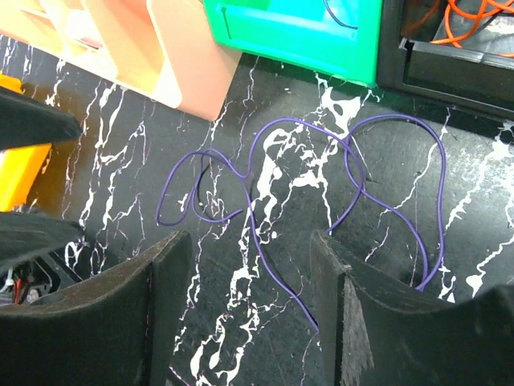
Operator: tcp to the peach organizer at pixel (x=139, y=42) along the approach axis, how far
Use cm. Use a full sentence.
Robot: Projected onto the approach axis, the distance from the fingertips to the peach organizer at pixel (x=139, y=42) comes to 20.0 cm.
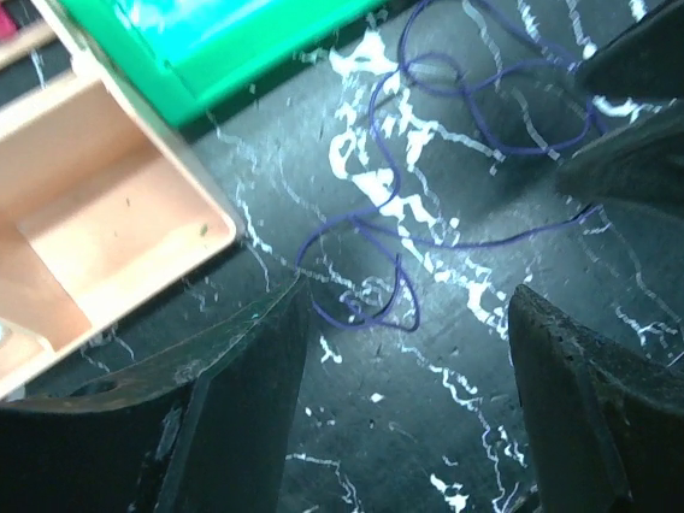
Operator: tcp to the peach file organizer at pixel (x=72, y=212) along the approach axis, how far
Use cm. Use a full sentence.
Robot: Projected onto the approach axis, the distance from the fingertips to the peach file organizer at pixel (x=72, y=212) comes to 7.3 cm.
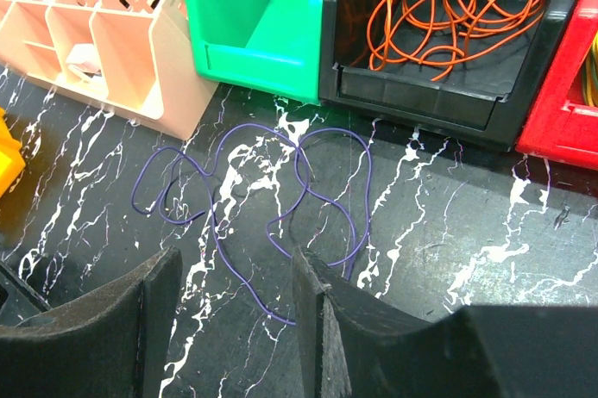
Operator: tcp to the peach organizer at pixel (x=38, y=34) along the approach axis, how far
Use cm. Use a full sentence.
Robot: Projected onto the approach axis, the distance from the fingertips to the peach organizer at pixel (x=38, y=34) comes to 35.1 cm.
